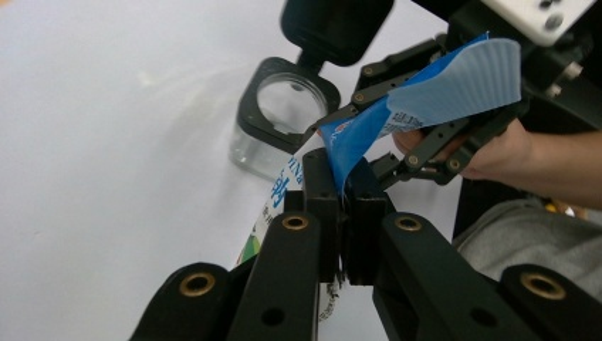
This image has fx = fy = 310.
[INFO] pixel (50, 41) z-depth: 29 centimeters.
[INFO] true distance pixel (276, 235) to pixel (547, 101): 43 centimeters.
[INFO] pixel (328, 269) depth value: 8 centimeters.
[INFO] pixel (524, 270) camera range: 6 centimeters.
